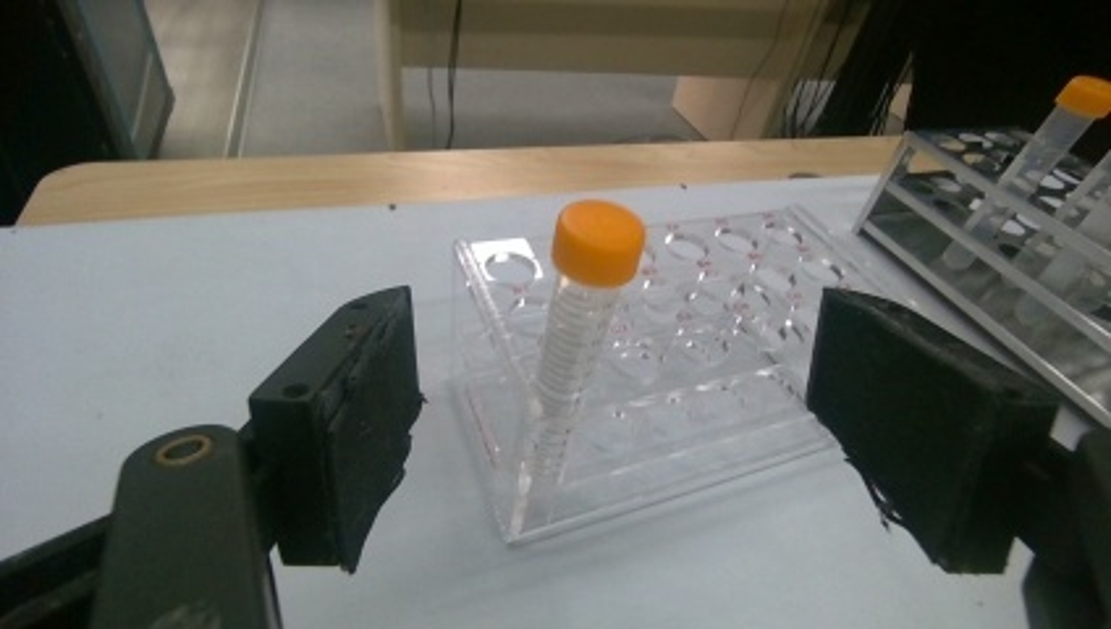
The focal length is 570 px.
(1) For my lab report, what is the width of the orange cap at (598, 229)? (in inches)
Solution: 0.7in
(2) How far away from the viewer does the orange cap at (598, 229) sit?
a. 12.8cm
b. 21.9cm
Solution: a
